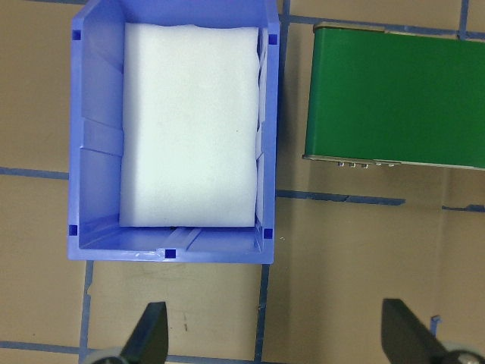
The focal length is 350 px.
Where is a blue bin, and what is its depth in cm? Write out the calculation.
Location: (96, 238)
Edges: (70, 127), (275, 132)
Size in pixels = sqrt((275 - 70)^2 + (132 - 127)^2) = 205 px
Real size: about 20.1 cm
Depth = focal length * real size / size in pixels = 350 * 20.1 / 205 = 34.3 cm
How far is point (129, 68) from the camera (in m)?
0.442
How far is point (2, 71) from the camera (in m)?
0.481
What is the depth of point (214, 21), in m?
0.442
